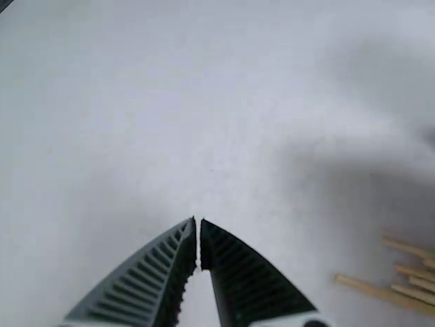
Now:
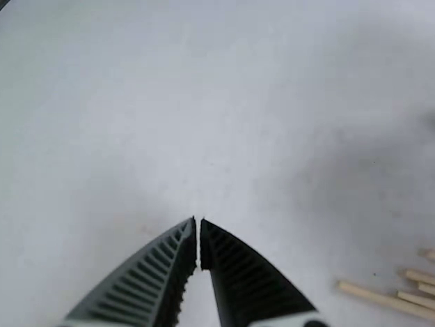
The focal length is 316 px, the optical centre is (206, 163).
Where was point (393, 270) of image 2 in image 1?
[386, 264]
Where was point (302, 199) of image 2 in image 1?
[298, 198]
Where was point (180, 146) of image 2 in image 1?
[178, 149]
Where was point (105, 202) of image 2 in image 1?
[104, 205]
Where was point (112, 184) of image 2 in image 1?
[110, 187]
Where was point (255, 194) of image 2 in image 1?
[252, 195]
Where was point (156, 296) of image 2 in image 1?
on the gripper
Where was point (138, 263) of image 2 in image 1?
on the gripper
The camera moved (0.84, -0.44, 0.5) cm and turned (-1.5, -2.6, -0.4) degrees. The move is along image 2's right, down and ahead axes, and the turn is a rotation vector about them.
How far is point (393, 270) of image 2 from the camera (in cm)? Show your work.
Same point in image 1: (386, 264)
Lens distortion: small
With the camera's turn undone = (386, 264) rotated by (1.5, 2.6, 0.4) degrees = (403, 259)
Parallax in y = 259 − 270 = -11 px
Pixels from centre = 259 − 163 = 96 px
Depth = (focal length × move down − pixels from centre × move ahead) ÷ parallax = (316 × (-0.44) − 96 × 0.5) ÷ (-11) = (-139.04 − 48) ÷ (-11) = -187.04 ÷ (-11) = 17.0 cm
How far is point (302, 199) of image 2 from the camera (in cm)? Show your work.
Same point in image 1: (298, 198)
Lens distortion: small
With the camera's turn undone = (298, 198) rotated by (1.5, 2.6, 0.4) degrees = (313, 191)
Parallax in x = 313 − 302 = 11 px
Pixels from centre = 313 − 206 = 107 px
Depth = (focal length × move right − pixels from centre × move ahead) ÷ parallax = (316 × 0.84 − 107 × 0.5) ÷ 11 = (265.44 − 53.5) ÷ 11 = 211.94 ÷ 11 = 19.3 cm
